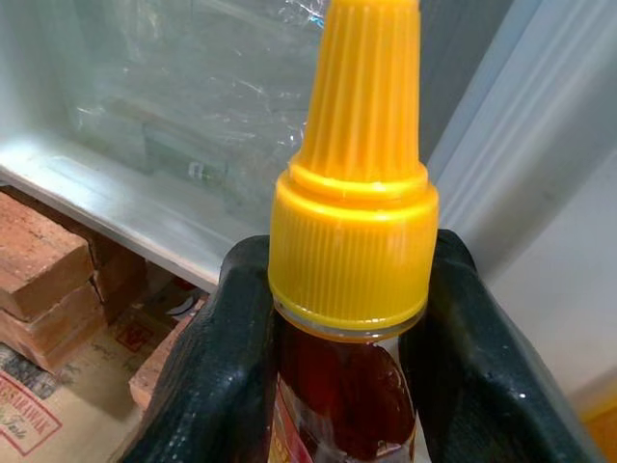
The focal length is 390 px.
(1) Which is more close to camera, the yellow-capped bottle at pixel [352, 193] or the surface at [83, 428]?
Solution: Looks like the yellow-capped bottle at pixel [352, 193].
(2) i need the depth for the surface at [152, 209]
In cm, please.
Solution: Depth: 41.8 cm.
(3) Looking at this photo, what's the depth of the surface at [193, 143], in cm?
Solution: About 40.9 cm from the camera.
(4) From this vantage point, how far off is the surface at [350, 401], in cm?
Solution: The depth is 6.7 cm.
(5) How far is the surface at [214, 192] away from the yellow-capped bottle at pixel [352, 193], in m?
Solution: About 0.397 m.
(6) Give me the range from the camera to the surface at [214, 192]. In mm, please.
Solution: Roughly 437 mm.
